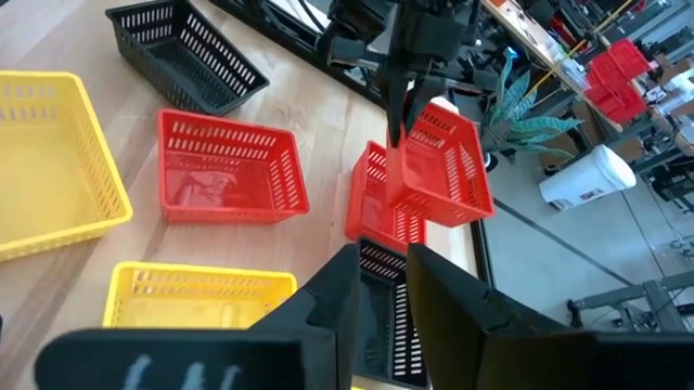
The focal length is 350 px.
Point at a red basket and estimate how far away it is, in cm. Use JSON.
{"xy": [230, 168], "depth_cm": 42.1}
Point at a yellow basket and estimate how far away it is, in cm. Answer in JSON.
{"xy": [63, 196], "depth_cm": 30.8}
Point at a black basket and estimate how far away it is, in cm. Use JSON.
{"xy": [171, 43], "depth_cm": 46.1}
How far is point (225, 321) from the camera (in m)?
0.336
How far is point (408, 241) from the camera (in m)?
0.492
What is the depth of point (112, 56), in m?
0.401
